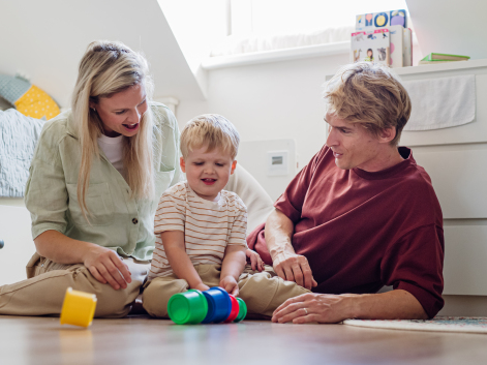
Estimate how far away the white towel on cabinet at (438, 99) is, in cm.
168.0
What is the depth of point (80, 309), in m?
1.022
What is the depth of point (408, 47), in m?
1.942
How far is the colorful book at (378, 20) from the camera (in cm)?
206.2
